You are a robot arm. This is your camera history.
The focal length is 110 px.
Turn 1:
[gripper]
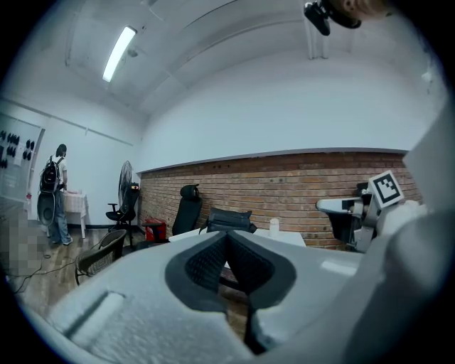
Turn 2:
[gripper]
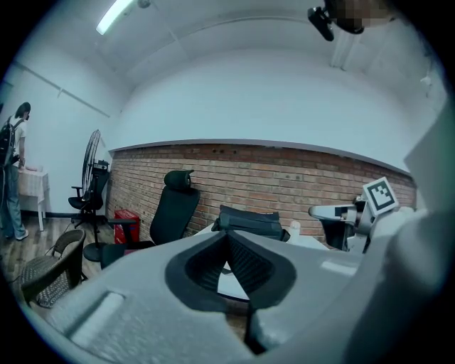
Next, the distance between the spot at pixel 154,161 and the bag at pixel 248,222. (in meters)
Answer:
1.250 meters
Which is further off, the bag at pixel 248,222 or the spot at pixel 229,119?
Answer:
The spot at pixel 229,119 sits farther back.
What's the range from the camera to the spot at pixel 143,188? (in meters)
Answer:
I'd estimate 1.134 meters.
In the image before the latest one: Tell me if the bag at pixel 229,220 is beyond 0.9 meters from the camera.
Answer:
no
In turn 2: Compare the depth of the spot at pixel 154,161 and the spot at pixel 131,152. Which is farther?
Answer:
Farther: the spot at pixel 131,152
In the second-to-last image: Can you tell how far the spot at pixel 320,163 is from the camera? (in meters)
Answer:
Depth: 0.744 meters.
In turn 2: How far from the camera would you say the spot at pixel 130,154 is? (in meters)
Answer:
The spot at pixel 130,154 sits about 1.330 meters away.
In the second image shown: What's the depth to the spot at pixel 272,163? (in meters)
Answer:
Approximately 0.815 meters.
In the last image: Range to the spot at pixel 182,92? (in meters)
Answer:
Estimated at 1.016 meters.
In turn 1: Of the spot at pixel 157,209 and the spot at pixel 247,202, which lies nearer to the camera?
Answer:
Looks like the spot at pixel 247,202.
